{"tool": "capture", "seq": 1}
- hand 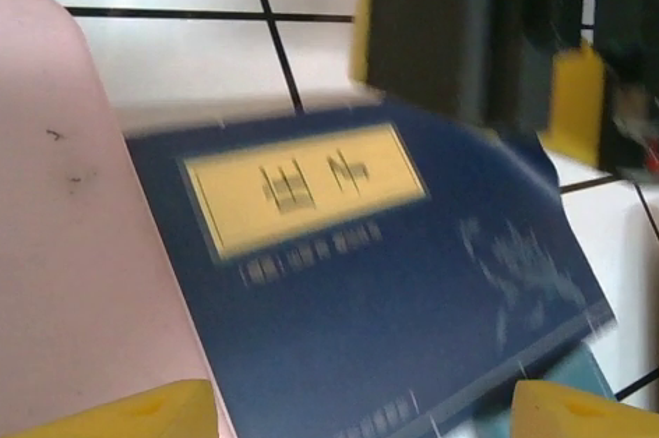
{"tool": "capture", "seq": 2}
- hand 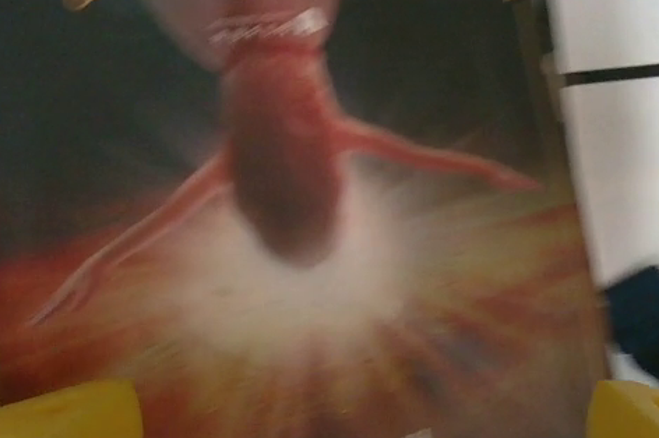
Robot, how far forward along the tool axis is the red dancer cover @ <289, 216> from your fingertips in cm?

4 centimeters.

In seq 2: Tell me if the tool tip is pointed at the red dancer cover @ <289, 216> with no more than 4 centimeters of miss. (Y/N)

Y.

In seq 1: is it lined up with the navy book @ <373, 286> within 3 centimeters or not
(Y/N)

N.

